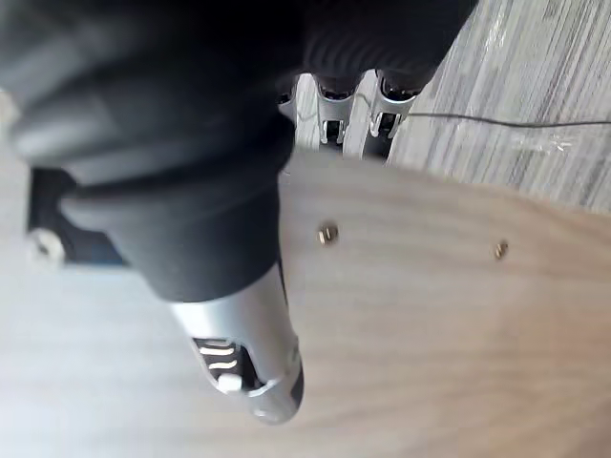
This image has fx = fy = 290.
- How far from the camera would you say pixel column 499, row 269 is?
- 166 mm.
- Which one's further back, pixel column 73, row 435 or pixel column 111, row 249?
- Pixel column 73, row 435.
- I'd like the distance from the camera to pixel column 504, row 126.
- 745 mm.
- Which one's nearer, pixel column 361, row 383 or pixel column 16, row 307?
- Pixel column 16, row 307.
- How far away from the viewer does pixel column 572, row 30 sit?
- 620 mm.
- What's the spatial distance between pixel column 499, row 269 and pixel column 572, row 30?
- 832 mm.
